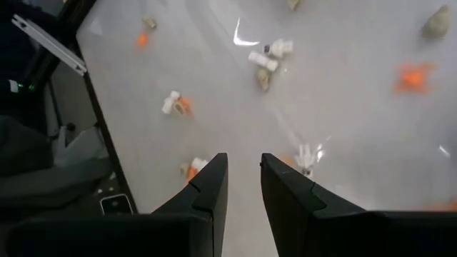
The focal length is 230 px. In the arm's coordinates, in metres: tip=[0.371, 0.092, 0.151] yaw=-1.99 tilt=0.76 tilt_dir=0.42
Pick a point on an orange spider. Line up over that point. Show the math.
Orange spider: pixel (413, 81)
Where the gripper would land: (324, 161)
Offset right in the picture: about 0.076 m
Offset up in the picture: about 0.069 m
Picture right, in the arm's axes = (cos(yaw), sin(yaw)) = (cos(-1.99), sin(-1.99)) = (-0.407, -0.913)
Picture up, in the arm's axes = (-sin(yaw), cos(yaw)) = (0.913, -0.407)
Move = offset right * picture right + offset up * picture up = 0.076 * (-0.407, -0.913) + 0.069 * (0.913, -0.407) = (0.032, -0.097) m
Target = tip + move = (0.371, 0.092) + (0.032, -0.097) = (0.403, -0.005) m
Length of the move = sqrt(0.032^2 + (-0.097)^2) = 0.102 m
Lined up before the move (within 0.02 m)? 0.102 >= 0.02, so no
